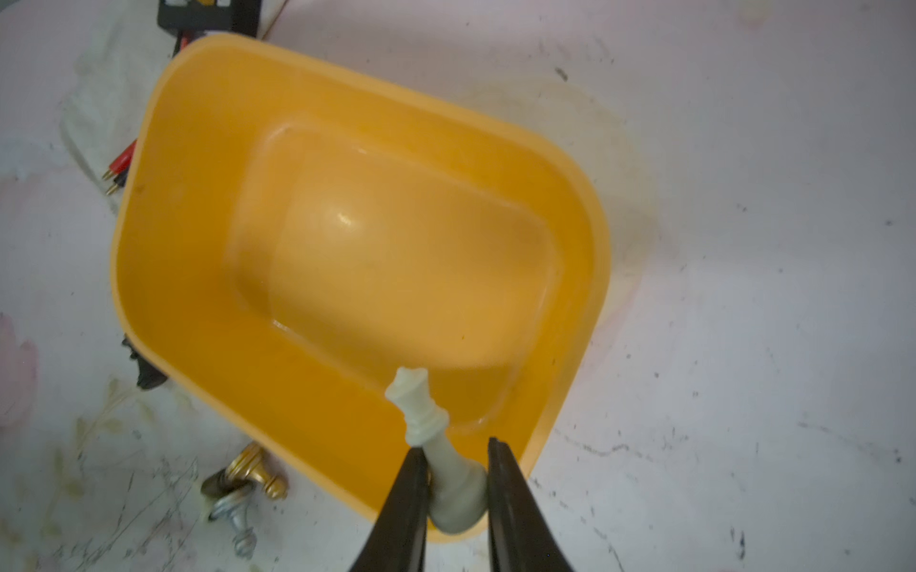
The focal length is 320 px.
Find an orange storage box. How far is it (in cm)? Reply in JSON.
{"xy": [351, 231], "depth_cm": 20.8}
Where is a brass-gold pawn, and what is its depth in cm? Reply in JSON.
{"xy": [249, 465], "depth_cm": 21.6}
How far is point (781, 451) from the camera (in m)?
0.153
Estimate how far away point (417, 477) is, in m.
0.078
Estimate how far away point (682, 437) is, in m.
0.164
